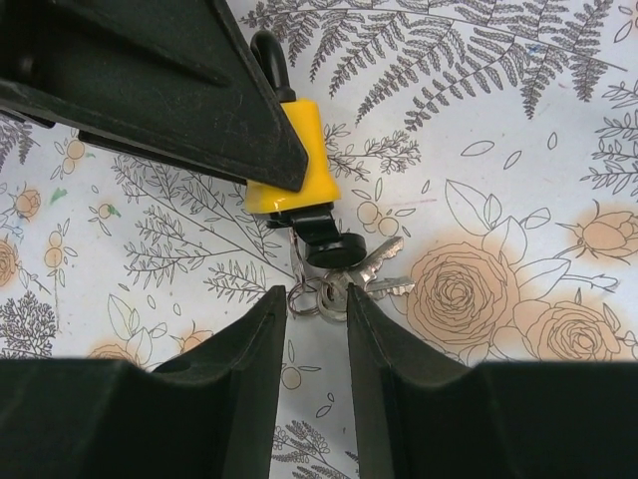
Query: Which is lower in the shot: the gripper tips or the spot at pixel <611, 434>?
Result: The spot at pixel <611, 434>.
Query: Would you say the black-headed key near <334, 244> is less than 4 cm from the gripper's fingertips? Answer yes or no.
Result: Yes.
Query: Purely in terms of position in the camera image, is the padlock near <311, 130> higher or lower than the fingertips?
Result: Higher.
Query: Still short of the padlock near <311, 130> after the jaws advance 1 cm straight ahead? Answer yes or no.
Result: Yes.
